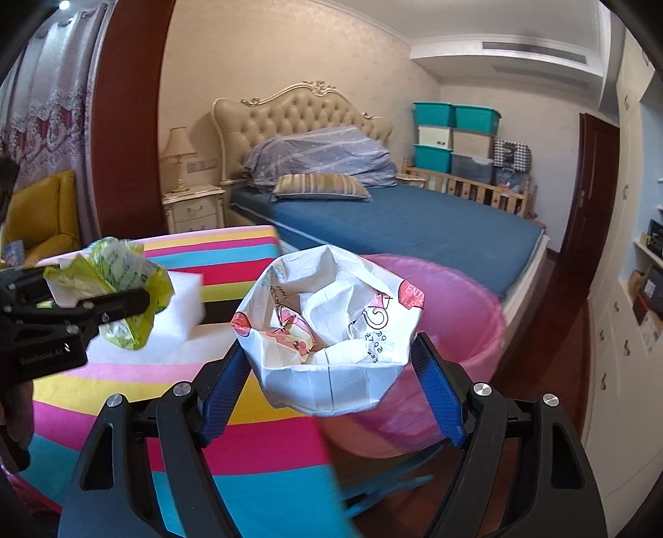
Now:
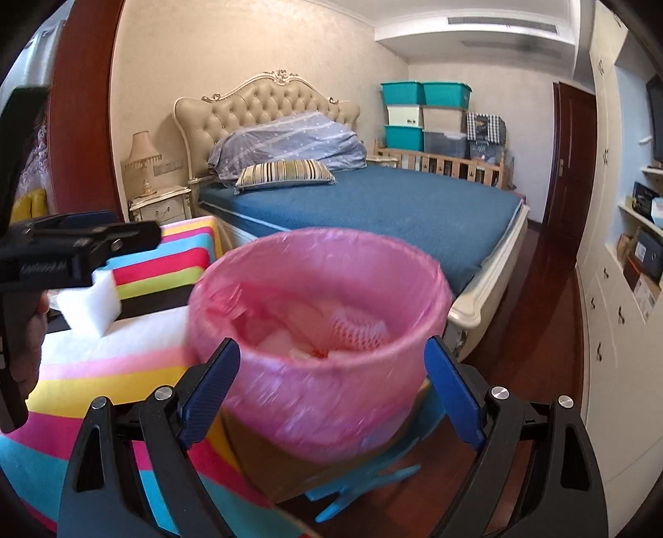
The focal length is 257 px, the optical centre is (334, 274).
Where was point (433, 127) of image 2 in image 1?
[462, 151]
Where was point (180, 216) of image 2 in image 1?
[212, 216]
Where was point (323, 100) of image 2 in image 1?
[357, 115]
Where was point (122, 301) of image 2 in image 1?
[206, 304]
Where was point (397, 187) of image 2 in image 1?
[429, 210]
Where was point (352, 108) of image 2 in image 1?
[385, 125]
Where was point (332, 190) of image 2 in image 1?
[369, 207]
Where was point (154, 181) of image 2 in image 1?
[188, 178]
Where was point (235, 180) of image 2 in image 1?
[272, 187]
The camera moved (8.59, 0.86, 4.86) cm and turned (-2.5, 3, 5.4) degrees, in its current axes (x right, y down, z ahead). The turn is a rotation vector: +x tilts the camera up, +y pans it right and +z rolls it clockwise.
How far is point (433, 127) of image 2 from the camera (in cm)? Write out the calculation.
Same point in image 1: (462, 151)
Lens distortion: too large to triangulate
Estimated depth ≈ 258.8 cm
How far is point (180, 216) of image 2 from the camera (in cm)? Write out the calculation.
Same point in image 1: (212, 216)
Lens distortion: too large to triangulate
Estimated depth ≈ 153.9 cm
